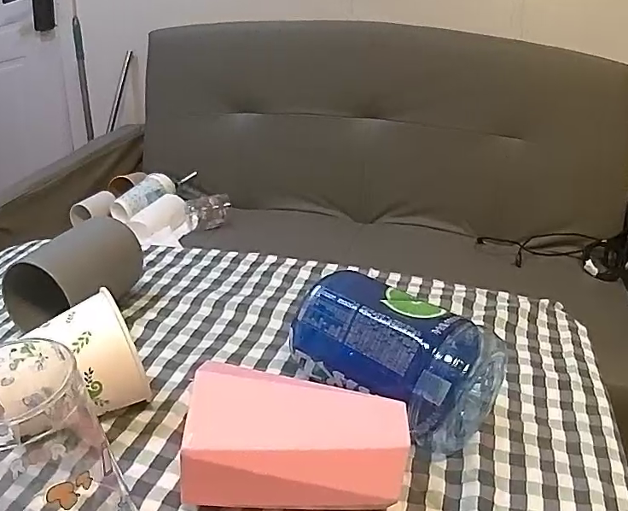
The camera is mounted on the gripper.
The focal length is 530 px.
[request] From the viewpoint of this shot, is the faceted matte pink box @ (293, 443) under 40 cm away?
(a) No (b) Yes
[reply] b
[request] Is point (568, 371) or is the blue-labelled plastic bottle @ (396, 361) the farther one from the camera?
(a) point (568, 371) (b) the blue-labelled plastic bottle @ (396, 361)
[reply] a
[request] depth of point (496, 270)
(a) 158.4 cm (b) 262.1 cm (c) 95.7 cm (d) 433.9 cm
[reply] c
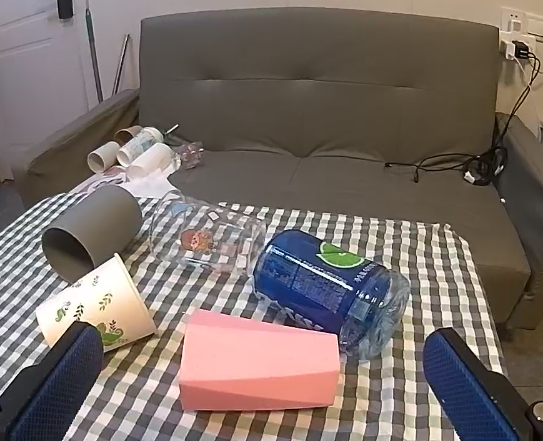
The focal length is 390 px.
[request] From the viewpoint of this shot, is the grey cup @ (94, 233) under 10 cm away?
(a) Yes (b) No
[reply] b
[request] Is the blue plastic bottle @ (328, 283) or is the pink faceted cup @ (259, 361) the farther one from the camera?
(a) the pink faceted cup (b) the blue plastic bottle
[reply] b
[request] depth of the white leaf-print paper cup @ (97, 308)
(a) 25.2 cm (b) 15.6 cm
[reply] a
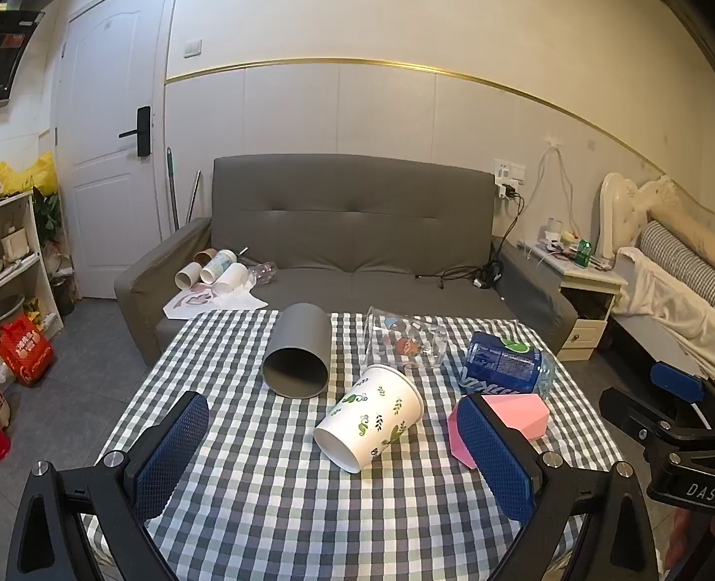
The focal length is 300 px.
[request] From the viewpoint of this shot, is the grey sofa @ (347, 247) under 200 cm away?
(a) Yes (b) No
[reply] a
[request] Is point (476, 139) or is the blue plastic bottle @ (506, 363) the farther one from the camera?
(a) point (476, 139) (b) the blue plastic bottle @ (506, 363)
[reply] a
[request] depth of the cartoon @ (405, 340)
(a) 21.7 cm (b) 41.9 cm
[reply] b
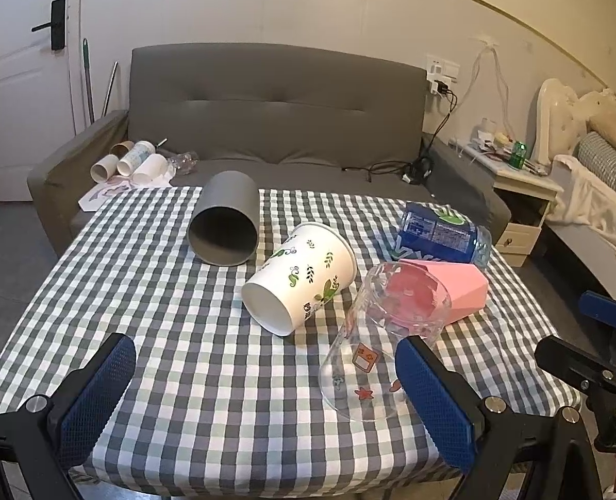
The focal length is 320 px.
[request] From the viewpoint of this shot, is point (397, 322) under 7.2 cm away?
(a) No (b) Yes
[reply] a
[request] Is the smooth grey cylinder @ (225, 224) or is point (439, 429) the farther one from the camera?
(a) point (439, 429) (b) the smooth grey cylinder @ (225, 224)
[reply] b
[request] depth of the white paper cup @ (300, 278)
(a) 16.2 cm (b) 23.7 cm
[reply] b
